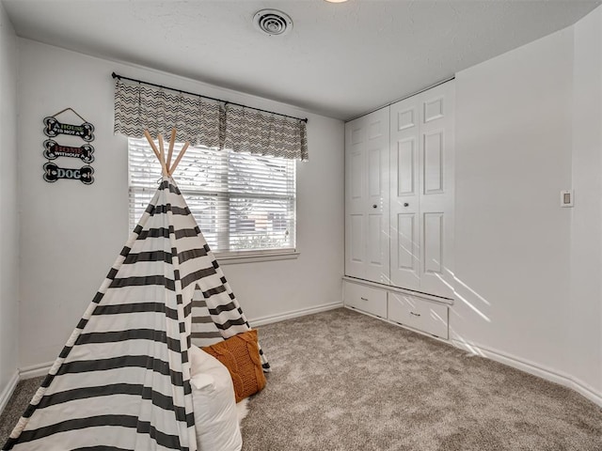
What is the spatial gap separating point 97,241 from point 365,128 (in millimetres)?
2984

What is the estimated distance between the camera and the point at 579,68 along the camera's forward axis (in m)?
2.00

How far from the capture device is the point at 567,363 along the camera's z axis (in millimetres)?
2055

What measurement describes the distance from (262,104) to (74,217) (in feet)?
6.66

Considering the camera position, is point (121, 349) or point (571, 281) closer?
point (121, 349)

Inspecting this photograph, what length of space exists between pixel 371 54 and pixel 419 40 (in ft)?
1.13

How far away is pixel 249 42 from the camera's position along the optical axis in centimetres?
221

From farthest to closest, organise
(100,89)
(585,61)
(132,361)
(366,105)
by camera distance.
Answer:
(366,105)
(100,89)
(585,61)
(132,361)

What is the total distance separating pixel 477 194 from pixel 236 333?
2.20 m

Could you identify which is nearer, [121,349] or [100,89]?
[121,349]

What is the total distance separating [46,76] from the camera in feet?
7.37

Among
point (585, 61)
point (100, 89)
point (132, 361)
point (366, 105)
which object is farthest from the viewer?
point (366, 105)

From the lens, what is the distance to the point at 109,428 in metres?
1.49

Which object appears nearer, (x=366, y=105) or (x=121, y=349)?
(x=121, y=349)

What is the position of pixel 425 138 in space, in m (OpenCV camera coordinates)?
(1.22, -0.85, 2.99)

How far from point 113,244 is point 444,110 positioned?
3.12 meters

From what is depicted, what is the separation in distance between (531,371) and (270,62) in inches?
121

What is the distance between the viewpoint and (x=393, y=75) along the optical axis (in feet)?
8.91

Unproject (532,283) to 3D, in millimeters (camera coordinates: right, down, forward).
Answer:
(1688, 421, 2230)

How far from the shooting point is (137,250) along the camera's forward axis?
65.5 inches

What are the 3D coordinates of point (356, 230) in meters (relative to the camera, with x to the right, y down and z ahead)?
(0.70, 0.06, 3.81)

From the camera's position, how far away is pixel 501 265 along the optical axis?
2396 mm

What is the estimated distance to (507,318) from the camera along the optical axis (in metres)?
2.37
